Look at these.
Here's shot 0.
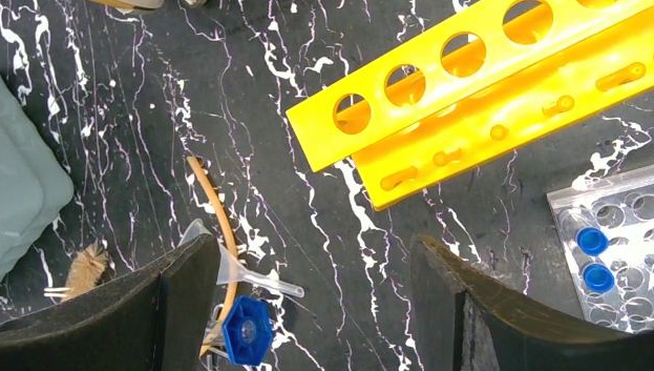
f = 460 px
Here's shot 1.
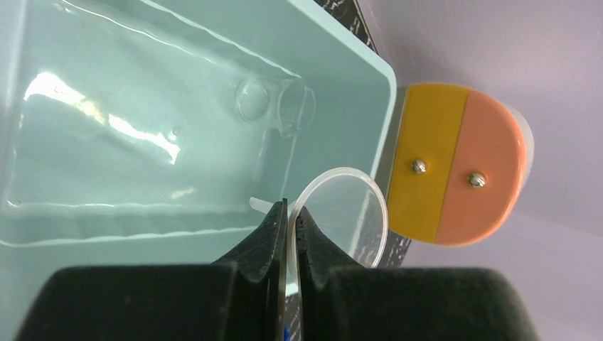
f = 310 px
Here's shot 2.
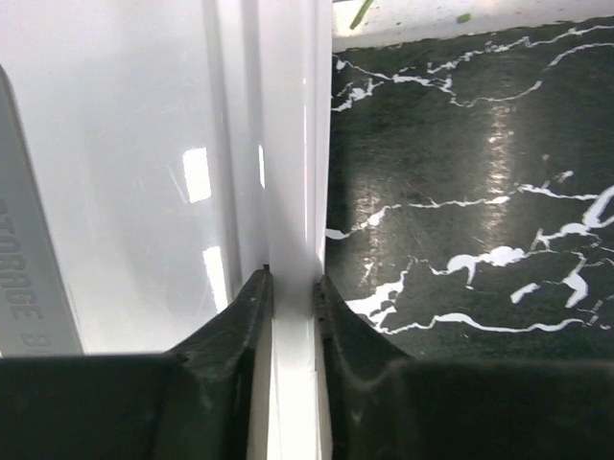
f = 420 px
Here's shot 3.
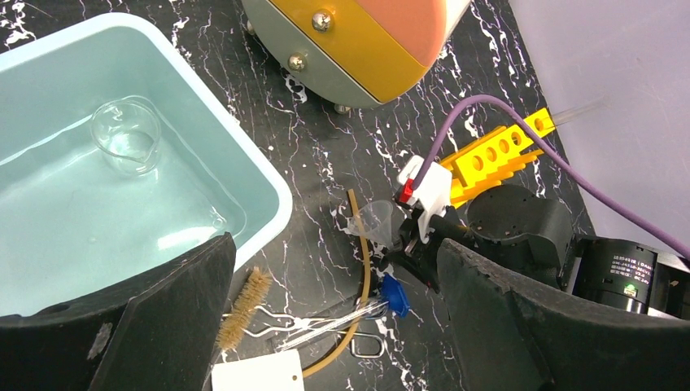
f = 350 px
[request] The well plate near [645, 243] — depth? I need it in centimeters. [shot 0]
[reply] The well plate near [645, 243] sits about 26.2 cm away.
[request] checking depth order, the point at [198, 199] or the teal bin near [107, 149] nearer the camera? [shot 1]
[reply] The teal bin near [107, 149] is closer to the camera.
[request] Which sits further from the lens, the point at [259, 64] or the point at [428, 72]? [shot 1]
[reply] The point at [428, 72], it's more distant.
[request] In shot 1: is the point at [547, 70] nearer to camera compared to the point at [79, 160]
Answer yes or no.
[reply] no
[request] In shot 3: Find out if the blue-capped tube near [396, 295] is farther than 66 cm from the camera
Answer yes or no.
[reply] no
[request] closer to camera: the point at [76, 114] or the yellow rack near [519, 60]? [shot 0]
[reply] The yellow rack near [519, 60] is nearer.
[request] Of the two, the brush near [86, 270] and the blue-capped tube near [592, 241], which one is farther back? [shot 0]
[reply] The brush lies farther out.
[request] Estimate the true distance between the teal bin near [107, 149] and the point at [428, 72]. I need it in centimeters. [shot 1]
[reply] That's roughly 51.6 cm.
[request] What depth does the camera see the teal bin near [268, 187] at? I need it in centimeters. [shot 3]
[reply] The teal bin near [268, 187] sits about 29.8 cm away.
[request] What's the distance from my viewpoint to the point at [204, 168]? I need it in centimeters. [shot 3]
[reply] Roughly 37.9 cm.
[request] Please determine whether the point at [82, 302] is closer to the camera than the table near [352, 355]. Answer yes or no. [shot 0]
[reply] yes
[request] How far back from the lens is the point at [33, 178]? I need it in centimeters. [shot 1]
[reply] Close to 22.3 cm.
